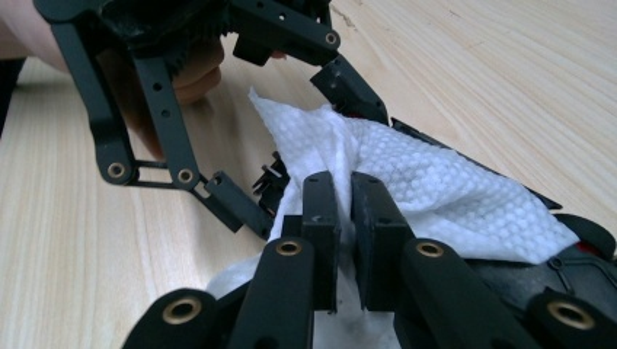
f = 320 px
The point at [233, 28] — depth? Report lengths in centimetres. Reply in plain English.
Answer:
In camera coordinates, the point at [233, 28] has a depth of 13.5 cm.
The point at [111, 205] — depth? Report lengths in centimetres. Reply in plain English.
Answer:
In camera coordinates, the point at [111, 205] has a depth of 16.9 cm.
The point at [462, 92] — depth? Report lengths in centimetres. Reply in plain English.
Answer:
In camera coordinates, the point at [462, 92] has a depth of 20.1 cm.
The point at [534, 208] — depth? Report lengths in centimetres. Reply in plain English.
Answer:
In camera coordinates, the point at [534, 208] has a depth of 9.2 cm.
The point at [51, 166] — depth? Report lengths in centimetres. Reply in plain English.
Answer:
In camera coordinates, the point at [51, 166] has a depth of 19.0 cm.
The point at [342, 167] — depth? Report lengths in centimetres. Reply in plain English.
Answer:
In camera coordinates, the point at [342, 167] has a depth of 9.5 cm.
